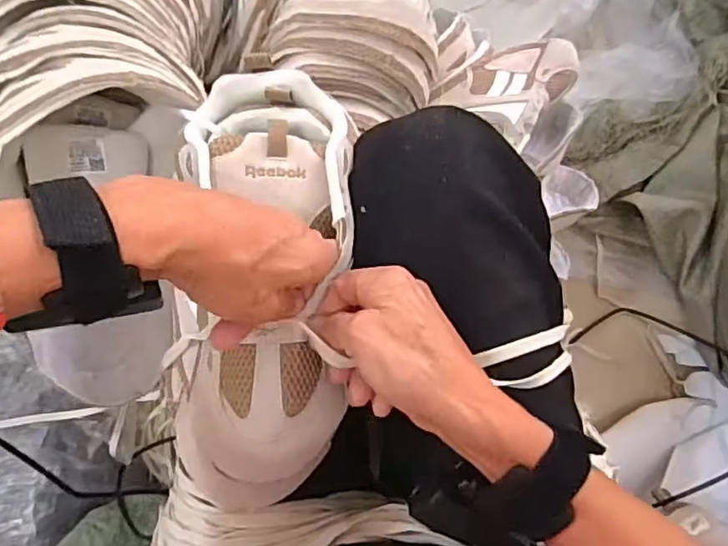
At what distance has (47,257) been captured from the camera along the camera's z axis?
0.698 ft

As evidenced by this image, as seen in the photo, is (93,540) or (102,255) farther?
(93,540)

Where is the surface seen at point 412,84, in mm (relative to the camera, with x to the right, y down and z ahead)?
(41, -161, 506)

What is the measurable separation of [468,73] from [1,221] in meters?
0.47

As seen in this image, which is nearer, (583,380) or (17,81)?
(17,81)

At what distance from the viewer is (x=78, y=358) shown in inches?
17.18

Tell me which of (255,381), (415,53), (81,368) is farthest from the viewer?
(415,53)

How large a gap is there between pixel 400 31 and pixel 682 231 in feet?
1.56

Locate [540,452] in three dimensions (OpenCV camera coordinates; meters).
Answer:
(0.081, 0.083, 0.272)

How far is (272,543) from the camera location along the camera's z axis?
1.224 feet

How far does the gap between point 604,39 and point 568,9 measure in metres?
0.08

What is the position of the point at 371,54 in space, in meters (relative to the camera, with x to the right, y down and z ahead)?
(0.006, -0.176, 0.477)

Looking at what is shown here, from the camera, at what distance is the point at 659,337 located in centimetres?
79.3

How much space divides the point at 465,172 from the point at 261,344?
0.15 meters

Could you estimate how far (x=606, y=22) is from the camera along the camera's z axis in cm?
82.4

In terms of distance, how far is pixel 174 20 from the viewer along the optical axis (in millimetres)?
486

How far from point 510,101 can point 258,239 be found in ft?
1.33

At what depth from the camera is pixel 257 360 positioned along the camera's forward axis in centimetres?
33.7

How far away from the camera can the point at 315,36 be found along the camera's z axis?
0.47m

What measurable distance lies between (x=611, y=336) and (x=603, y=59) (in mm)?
389

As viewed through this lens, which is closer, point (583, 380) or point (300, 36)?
point (300, 36)

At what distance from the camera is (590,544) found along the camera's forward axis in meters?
0.27

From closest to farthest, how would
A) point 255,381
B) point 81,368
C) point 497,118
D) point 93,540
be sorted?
point 255,381, point 81,368, point 497,118, point 93,540
